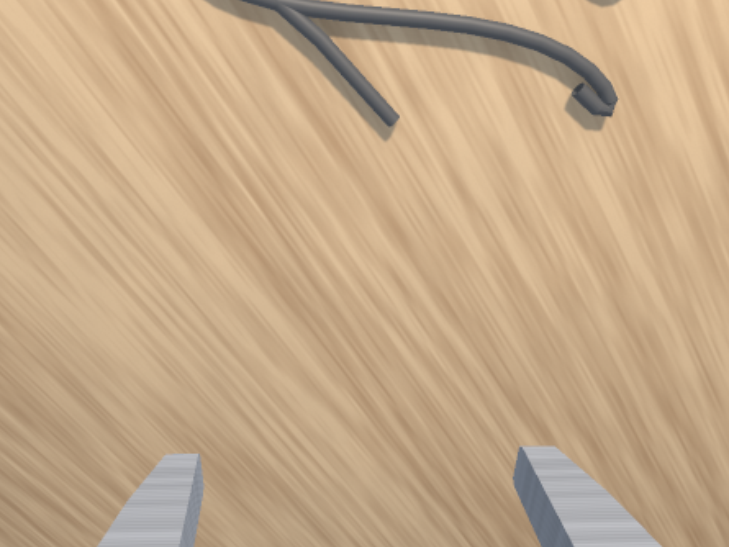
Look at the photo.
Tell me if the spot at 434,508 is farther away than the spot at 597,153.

yes

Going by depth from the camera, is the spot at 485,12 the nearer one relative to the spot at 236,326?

yes

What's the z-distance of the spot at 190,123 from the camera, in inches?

9.2

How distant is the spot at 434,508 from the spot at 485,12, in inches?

9.6

